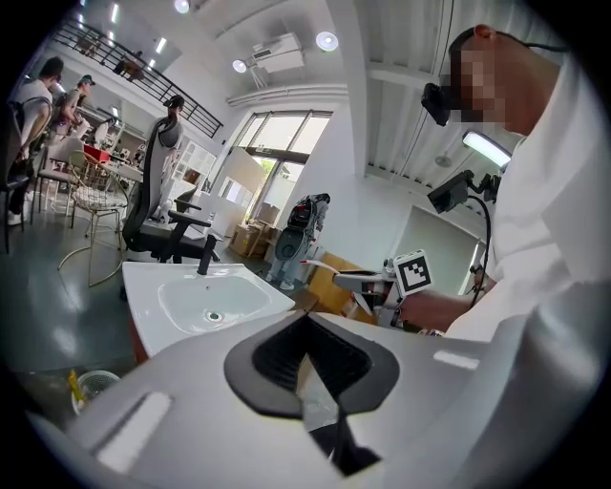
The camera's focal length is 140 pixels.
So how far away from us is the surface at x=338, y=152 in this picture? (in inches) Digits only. 112.3
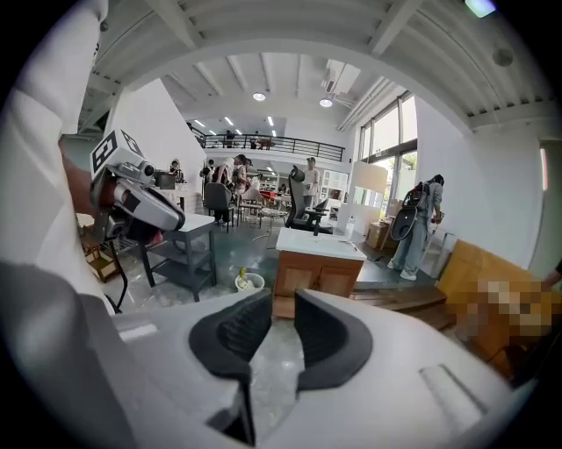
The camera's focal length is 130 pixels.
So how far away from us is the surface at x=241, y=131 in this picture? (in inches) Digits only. 258.3
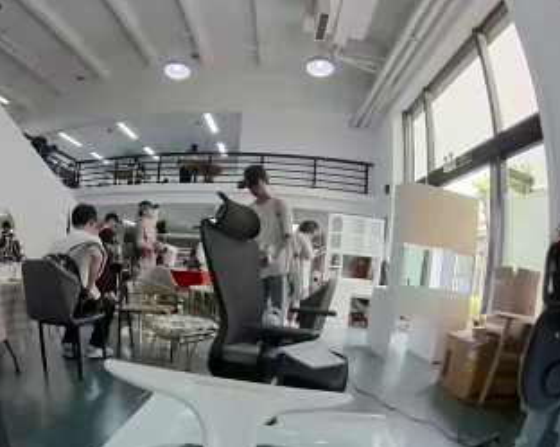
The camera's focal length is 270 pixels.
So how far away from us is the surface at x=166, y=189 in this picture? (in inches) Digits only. 246.4
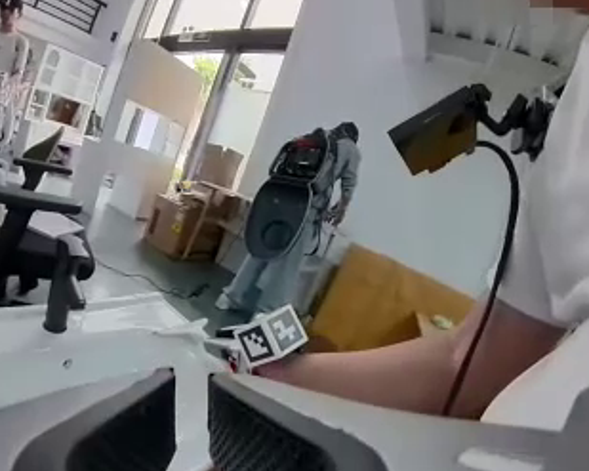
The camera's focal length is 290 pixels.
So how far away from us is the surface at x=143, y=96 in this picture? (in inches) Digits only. 95.7
